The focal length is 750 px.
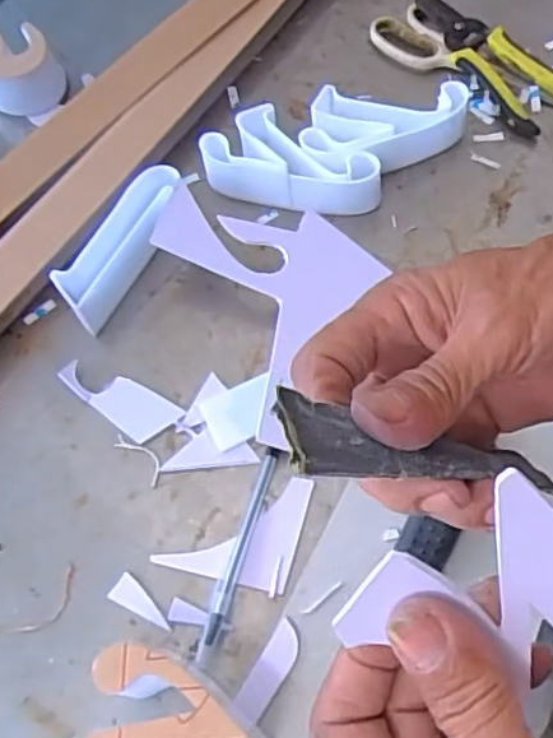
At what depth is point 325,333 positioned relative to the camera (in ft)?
0.864

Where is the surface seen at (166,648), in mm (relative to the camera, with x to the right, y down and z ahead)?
(-62, 160, 457)

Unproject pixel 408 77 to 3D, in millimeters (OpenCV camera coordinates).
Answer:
(116, -259, 639)

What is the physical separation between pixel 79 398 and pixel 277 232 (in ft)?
0.583

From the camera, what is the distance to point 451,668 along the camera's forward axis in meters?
0.210

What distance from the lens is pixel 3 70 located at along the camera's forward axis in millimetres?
603

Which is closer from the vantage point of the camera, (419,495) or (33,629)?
(419,495)

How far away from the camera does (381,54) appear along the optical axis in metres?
0.647

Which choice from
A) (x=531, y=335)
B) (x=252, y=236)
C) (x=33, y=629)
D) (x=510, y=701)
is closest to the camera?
(x=510, y=701)

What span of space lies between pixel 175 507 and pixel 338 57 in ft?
1.346

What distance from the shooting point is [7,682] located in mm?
461

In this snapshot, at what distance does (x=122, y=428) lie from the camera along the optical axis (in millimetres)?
518

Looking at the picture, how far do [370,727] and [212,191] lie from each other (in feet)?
1.498

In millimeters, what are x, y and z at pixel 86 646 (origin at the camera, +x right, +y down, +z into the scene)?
(-109, 160, 464)

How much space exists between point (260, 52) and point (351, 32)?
8.4cm

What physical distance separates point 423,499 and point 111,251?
35.7 centimetres

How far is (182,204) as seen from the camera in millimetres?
547

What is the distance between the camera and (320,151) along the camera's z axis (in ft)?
1.832

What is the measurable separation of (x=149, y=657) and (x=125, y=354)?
0.209 metres

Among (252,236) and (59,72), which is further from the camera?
(59,72)

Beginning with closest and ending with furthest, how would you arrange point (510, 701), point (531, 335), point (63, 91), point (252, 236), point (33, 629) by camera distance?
point (510, 701)
point (531, 335)
point (33, 629)
point (252, 236)
point (63, 91)

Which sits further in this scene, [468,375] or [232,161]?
[232,161]

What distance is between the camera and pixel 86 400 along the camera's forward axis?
0.526m
